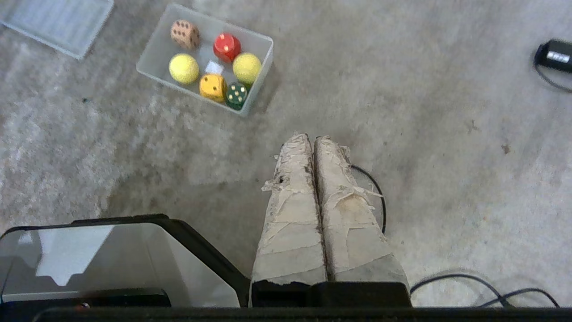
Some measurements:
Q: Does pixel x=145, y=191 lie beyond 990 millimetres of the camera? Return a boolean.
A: False
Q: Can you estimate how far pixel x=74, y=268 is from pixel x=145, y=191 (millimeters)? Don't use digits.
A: Two hundred eighty-four millimetres.
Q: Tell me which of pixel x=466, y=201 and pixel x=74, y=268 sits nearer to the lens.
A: Pixel x=74, y=268.
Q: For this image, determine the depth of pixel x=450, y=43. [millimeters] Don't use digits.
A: Six hundred sixty-two millimetres.
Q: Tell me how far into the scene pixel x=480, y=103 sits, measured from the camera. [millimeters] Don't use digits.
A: Six hundred forty millimetres.
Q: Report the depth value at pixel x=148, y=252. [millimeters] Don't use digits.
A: Three hundred ninety-eight millimetres.
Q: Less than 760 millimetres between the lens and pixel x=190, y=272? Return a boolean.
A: True
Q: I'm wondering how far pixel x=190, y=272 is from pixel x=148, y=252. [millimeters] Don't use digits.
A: Sixty-five millimetres.
